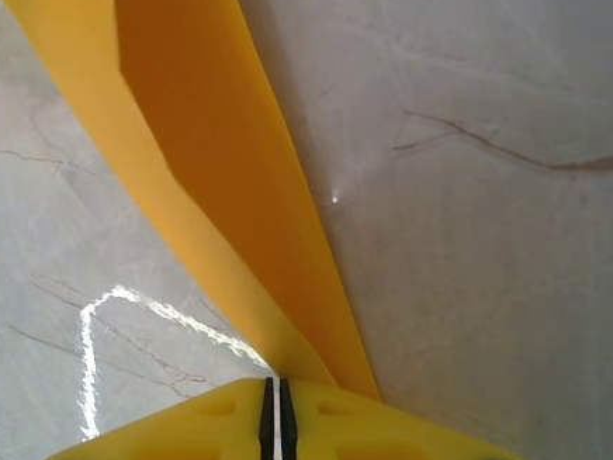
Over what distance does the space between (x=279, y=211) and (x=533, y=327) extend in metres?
0.037

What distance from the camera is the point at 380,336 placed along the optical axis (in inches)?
3.36

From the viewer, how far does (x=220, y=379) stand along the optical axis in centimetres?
10.7

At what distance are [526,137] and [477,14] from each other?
15 mm

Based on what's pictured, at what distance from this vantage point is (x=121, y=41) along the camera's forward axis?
77 mm

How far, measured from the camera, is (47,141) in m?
0.102

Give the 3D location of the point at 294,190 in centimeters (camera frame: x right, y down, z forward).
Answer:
(-0.2, -0.6, 8.0)

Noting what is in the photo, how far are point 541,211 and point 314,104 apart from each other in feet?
0.103

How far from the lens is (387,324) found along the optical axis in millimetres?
84

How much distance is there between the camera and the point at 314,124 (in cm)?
7.6

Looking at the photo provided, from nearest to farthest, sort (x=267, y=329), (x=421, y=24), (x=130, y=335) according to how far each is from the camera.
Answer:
(x=421, y=24) → (x=267, y=329) → (x=130, y=335)

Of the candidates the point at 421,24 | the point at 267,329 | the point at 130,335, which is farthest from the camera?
the point at 130,335

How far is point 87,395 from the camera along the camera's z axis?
0.133 metres

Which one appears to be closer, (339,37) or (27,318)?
(339,37)

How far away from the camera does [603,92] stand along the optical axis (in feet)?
0.194

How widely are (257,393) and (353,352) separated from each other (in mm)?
16

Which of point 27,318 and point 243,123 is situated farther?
point 27,318

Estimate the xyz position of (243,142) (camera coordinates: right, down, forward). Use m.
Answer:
(-0.009, -0.012, 0.078)

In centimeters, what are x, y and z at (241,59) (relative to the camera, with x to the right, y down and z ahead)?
(-0.9, -2.3, 7.4)

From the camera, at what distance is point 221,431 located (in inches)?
2.83

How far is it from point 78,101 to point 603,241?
8.1cm

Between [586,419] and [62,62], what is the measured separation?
94mm
